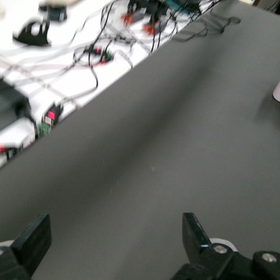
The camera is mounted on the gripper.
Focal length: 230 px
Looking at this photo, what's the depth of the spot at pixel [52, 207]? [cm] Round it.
42 cm.
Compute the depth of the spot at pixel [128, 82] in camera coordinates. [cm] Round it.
68 cm.
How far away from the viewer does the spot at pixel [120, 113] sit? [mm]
593 mm.
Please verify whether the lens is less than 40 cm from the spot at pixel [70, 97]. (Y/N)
N.
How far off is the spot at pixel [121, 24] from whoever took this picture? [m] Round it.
0.89 m.
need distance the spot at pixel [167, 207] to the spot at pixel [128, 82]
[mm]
389 mm.
